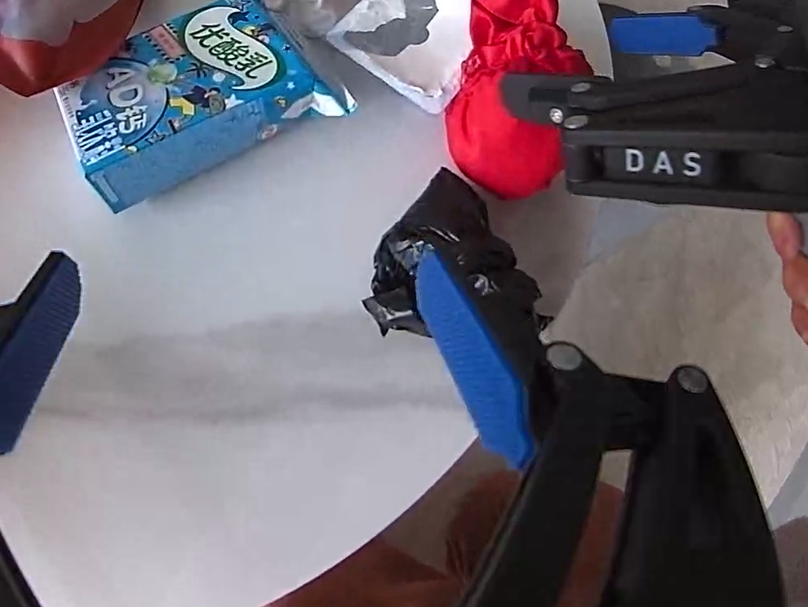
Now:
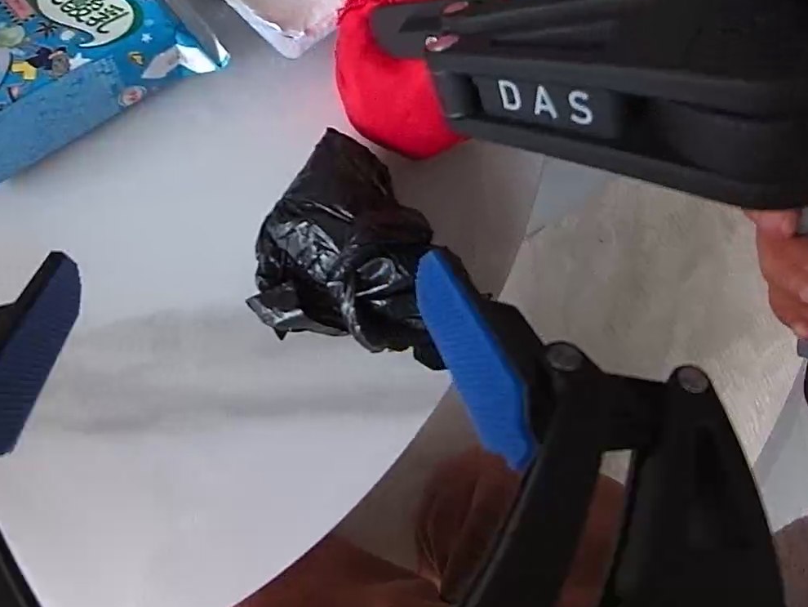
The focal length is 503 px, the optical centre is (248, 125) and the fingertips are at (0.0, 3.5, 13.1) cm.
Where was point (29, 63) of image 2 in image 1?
[186, 99]
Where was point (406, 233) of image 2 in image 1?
[499, 258]
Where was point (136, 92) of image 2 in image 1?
[273, 129]
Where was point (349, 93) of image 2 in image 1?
[470, 144]
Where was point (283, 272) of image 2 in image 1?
[396, 280]
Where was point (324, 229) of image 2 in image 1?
[435, 247]
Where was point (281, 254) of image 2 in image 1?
[396, 265]
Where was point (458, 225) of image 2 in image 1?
[536, 256]
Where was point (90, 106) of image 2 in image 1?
[235, 140]
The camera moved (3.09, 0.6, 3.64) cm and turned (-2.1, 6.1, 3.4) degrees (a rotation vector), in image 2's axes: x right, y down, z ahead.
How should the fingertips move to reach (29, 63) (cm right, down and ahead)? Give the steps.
Same point in image 1: (186, 99)
Lens distortion: too large to triangulate
Depth by eye ≈ 17.1 cm
Right of the camera ≈ -8.0 cm
Down from the camera ≈ -2.3 cm
From the fingertips = (right, down, depth) − fingertips = (-8.0, -2.3, 17.1) − (0.0, 3.5, 13.1) = (-8.0, -5.8, 4.0) cm
Between the fingers? no
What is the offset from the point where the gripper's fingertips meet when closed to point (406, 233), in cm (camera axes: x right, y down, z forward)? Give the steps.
Same point in image 1: (499, 258)
Lens distortion: too large to triangulate
Depth by eye ≈ 14.6 cm
Right of the camera ≈ 4.9 cm
Down from the camera ≈ 3.3 cm
From the fingertips = (right, down, depth) − fingertips = (4.9, 3.3, 14.6) − (0.0, 3.5, 13.1) = (4.9, -0.2, 1.5) cm
Between the fingers? maybe
